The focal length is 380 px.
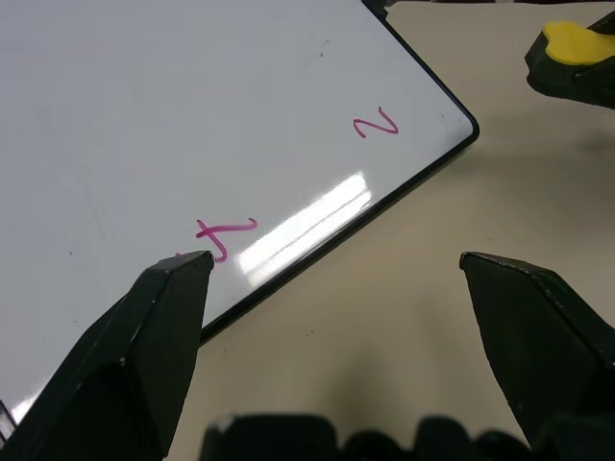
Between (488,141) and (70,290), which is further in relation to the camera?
(488,141)

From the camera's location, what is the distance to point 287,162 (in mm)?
194

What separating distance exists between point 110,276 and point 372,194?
130mm

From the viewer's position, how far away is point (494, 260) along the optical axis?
0.296 feet

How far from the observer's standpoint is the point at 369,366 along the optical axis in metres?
0.148

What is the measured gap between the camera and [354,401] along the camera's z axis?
0.140 m

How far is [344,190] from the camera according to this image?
0.648ft

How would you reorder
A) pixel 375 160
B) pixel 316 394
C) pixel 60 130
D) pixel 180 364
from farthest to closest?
pixel 375 160
pixel 60 130
pixel 316 394
pixel 180 364

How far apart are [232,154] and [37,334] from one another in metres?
0.109

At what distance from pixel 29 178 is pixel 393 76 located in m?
0.205

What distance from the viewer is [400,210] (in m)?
0.205

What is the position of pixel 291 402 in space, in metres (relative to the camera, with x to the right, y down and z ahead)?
(-0.006, 0.062, 0.136)

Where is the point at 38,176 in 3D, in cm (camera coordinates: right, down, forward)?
(-11.2, -2.4, 15.6)

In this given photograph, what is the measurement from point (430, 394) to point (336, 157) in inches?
4.82

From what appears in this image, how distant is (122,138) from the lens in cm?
17.3

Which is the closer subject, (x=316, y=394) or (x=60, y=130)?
(x=316, y=394)

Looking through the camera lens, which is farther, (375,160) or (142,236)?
(375,160)

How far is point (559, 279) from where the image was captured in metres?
0.074

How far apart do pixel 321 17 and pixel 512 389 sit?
239 millimetres

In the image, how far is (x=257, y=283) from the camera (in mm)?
166

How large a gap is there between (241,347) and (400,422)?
0.066 metres

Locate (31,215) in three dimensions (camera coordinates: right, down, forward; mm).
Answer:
(-110, -7, 150)

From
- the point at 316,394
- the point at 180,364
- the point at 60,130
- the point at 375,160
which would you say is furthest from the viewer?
the point at 375,160
